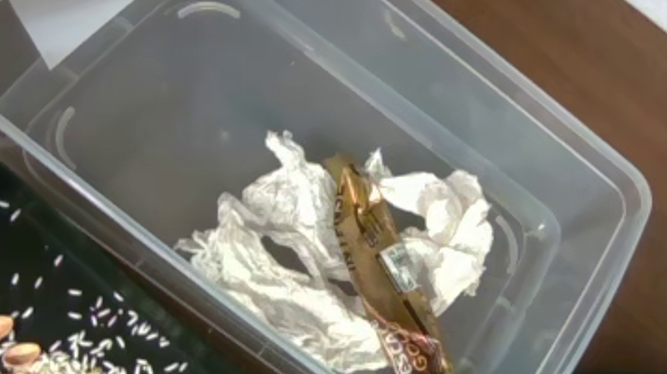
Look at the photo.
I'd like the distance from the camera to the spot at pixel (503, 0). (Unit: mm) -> 472
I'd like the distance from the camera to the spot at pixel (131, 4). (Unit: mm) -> 394
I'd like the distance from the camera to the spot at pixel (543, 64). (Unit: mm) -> 457
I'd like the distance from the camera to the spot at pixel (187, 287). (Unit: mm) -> 344
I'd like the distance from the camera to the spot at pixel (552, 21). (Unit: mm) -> 473
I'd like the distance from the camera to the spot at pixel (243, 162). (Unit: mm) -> 384
